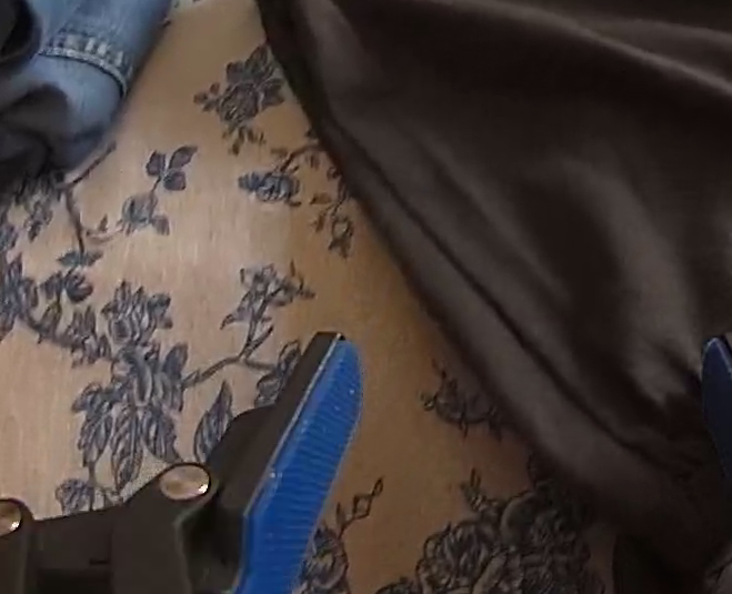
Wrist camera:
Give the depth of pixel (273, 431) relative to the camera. 0.096 metres
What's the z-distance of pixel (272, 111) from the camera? 0.207 metres
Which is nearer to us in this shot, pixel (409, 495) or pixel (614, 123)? Pixel (409, 495)
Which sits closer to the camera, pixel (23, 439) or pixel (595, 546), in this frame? Pixel (595, 546)
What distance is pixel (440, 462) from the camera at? 0.137 metres
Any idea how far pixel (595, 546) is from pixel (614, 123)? 0.103 metres
